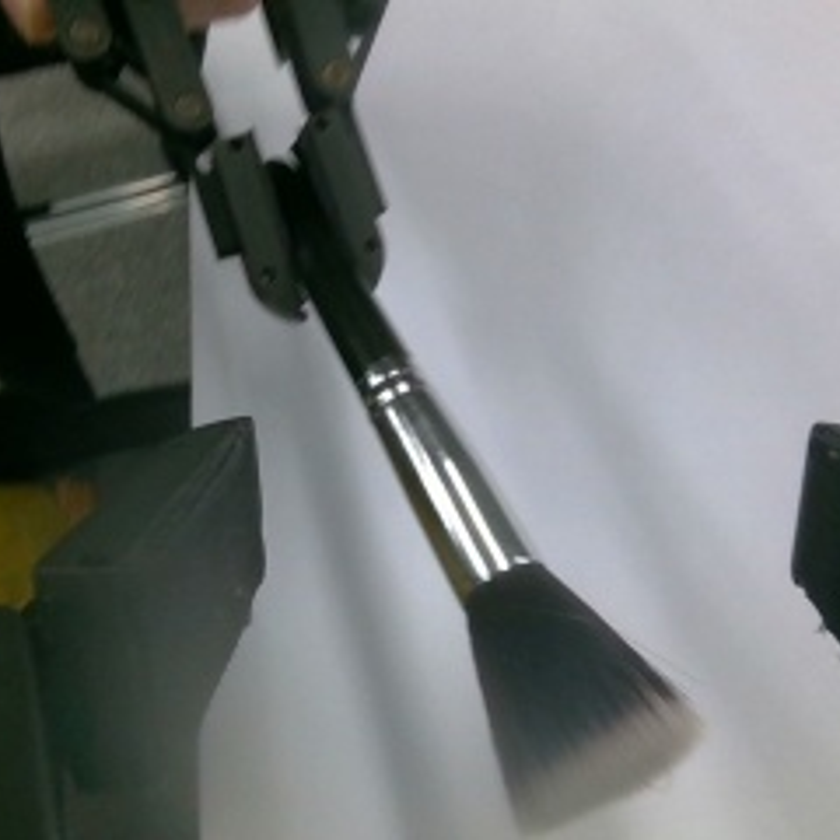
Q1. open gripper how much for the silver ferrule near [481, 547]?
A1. Approximately 10 mm.

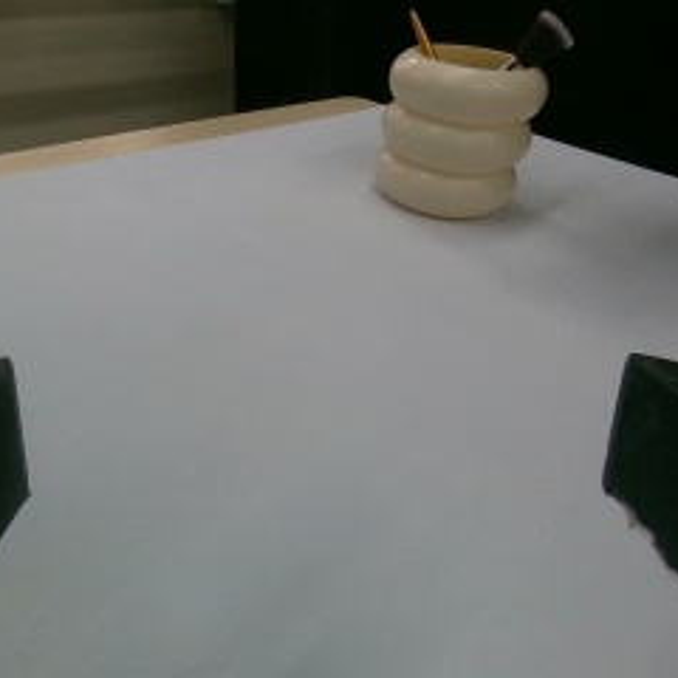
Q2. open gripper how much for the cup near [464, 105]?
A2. Approximately 95 mm.

